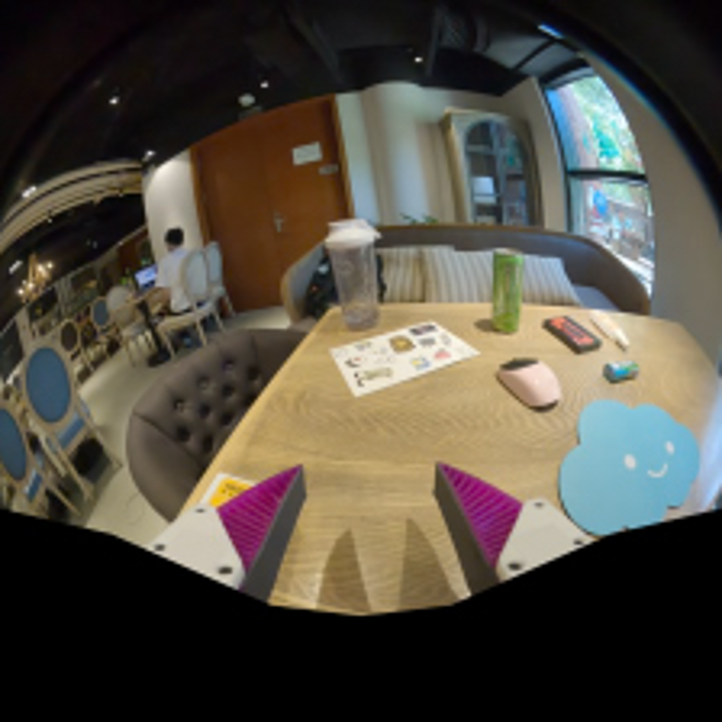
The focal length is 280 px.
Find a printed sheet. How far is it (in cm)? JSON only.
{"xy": [404, 356], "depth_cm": 46.0}
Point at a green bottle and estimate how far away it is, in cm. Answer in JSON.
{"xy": [507, 288], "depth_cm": 43.8}
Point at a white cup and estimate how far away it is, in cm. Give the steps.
Pixel: (352, 272)
Endpoints: (333, 273), (375, 273)
Apparent size = 375 - 333 = 42 px
Physical size ≈ 7.9 cm
Depth = focal length × physical size / apparent size = 280 × 7.9 / 42 = 52.7 cm
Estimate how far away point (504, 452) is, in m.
0.263
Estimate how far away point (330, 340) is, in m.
0.550
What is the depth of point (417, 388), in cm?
38.3
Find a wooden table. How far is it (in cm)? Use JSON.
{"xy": [388, 452], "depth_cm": 29.3}
